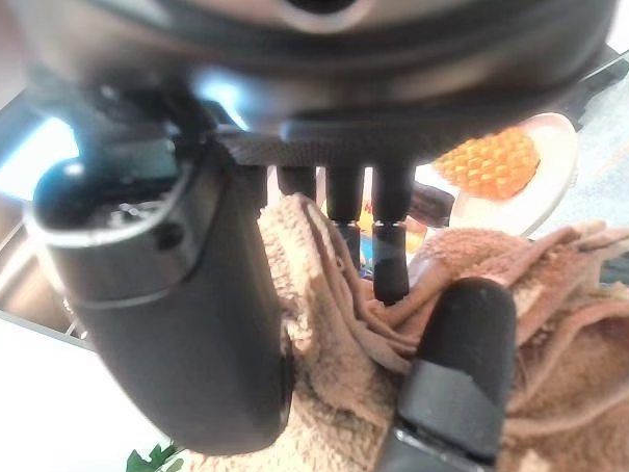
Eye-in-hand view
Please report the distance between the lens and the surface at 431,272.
123 millimeters
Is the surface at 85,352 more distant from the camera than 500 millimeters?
yes
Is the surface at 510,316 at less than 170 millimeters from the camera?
yes
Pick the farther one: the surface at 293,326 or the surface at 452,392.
the surface at 293,326
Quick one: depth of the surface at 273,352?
71 millimeters
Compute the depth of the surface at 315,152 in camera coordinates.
74 millimeters
